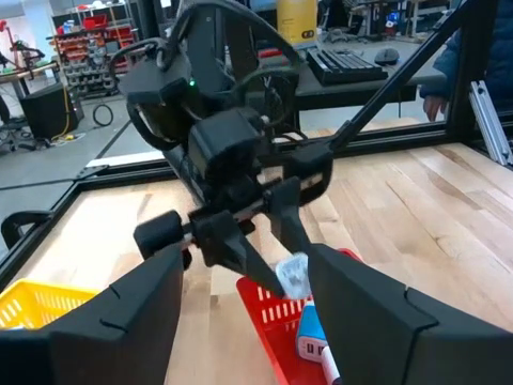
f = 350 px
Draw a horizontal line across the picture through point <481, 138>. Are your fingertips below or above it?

below

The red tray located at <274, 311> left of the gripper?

no

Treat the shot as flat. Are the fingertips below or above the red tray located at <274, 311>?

above

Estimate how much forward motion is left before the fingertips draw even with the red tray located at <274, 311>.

16 cm

